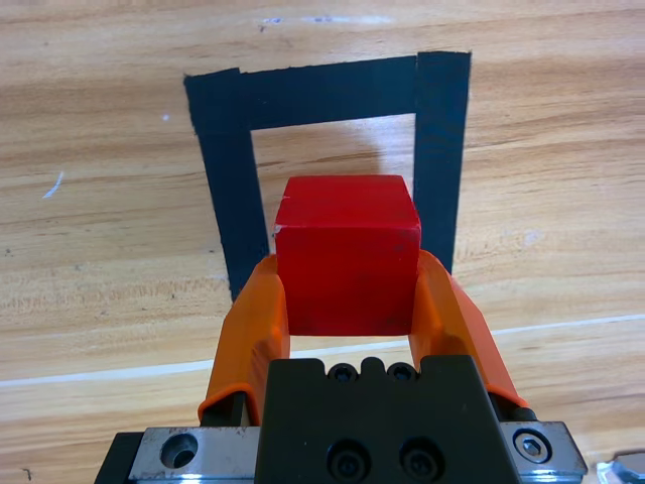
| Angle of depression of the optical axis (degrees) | 63° |
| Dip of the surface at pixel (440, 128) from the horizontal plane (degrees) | 0° |
